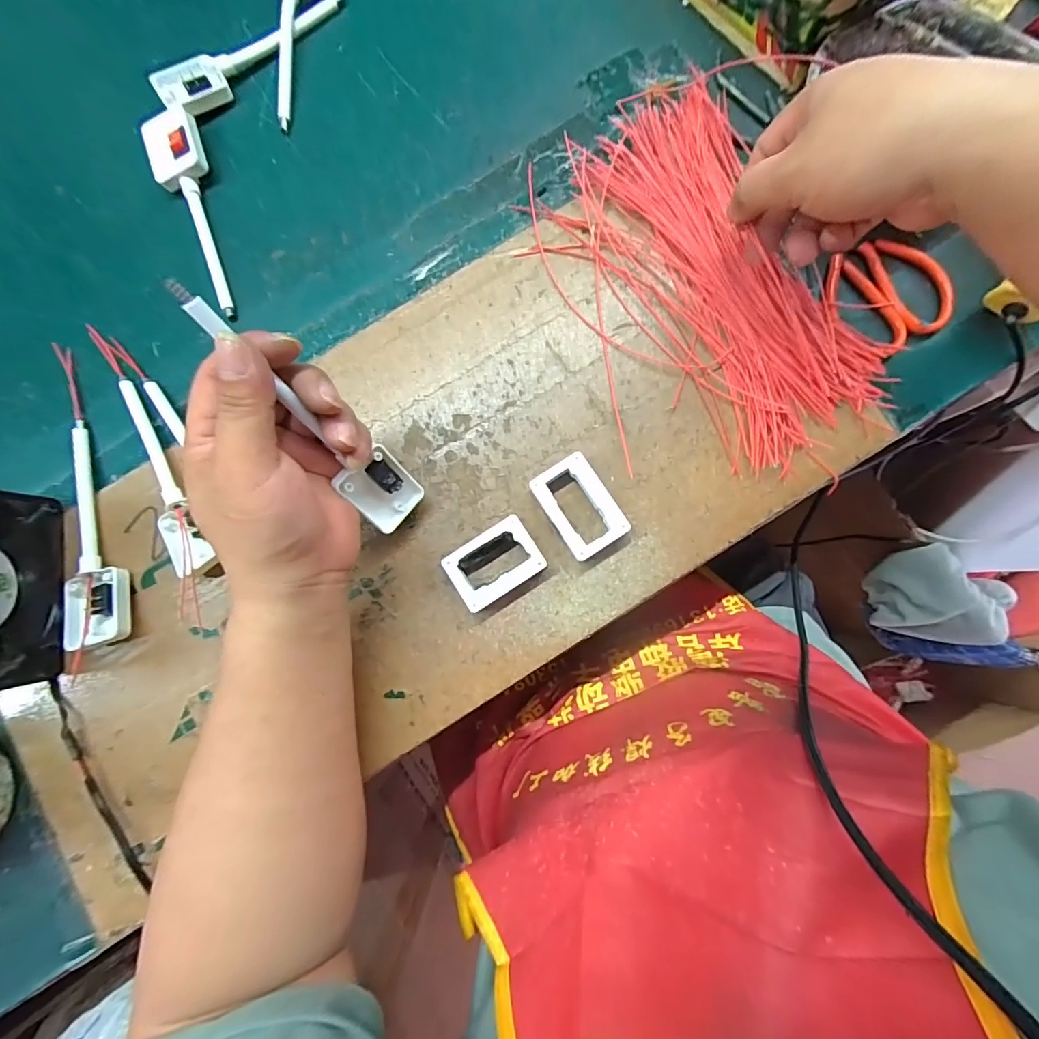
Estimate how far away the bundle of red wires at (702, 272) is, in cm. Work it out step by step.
Endpoints: (572, 142), (784, 471)
Physical span ≈ 26.5 cm
Span in the image = √((784 - 572)² + (471 - 142)²) = 391 px
Focal length ≈ 470 px
Distance from the camera = focal length · physical span / span in the image = 470 · 26.5 / 391 = 31.9 cm
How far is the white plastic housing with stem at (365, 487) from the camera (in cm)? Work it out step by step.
Endpoints: (166, 287), (409, 516)
Physical span ≈ 17.5 cm
Span in the image = √((409 - 166)² + (516 - 287)²) = 334 px
Distance from the camera = focal length · physical span / span in the image = 470 · 17.5 / 334 = 24.6 cm
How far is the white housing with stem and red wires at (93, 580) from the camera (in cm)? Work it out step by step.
Endpoints: (64, 349), (74, 664)
Physical span ≈ 21.2 cm
Span in the image = √((74 - 64)² + (664 - 349)²) = 315 px
Distance from the camera = focal length · physical span / span in the image = 470 · 21.2 / 315 = 31.6 cm
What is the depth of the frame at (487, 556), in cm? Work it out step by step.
Endpoints: (455, 589), (532, 539)
Physical span ≈ 5.9 cm
Span in the image = √((532 - 455)² + (589 - 539)²) = 92 px
Distance from the camera = focal length · physical span / span in the image = 470 · 5.9 / 92 = 30.1 cm
